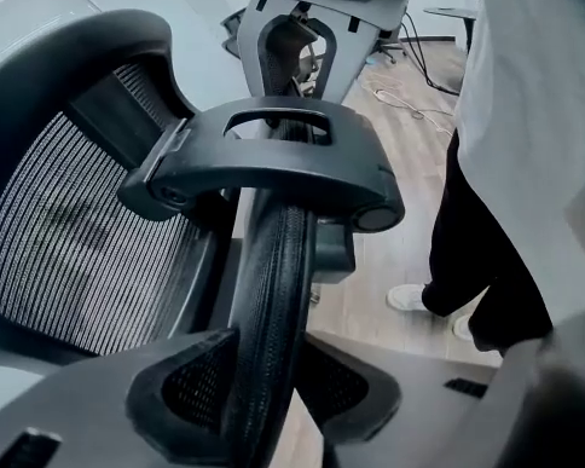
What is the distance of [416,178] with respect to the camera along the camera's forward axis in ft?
3.125

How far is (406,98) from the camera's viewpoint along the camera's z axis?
49.04 inches

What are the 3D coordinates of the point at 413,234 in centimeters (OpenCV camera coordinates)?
(59.9, -0.5, 84.0)

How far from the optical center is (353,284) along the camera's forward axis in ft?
2.683

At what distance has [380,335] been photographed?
691 mm

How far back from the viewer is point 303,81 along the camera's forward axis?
1.338m

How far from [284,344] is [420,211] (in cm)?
105.1

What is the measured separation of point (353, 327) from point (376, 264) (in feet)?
0.998

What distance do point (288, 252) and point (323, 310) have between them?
2.617 ft

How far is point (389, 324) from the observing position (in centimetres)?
70.0

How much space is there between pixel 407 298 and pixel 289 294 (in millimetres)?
831

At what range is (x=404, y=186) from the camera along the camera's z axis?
953 millimetres

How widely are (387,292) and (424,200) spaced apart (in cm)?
53.4

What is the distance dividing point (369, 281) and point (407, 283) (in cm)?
17.7

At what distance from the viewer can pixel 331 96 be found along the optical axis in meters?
0.119

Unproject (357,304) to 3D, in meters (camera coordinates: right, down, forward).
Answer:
(0.296, 0.309, 0.778)

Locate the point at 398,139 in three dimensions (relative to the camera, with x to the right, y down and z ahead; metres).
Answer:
(0.712, -0.622, 1.091)

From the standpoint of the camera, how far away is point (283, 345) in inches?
3.28
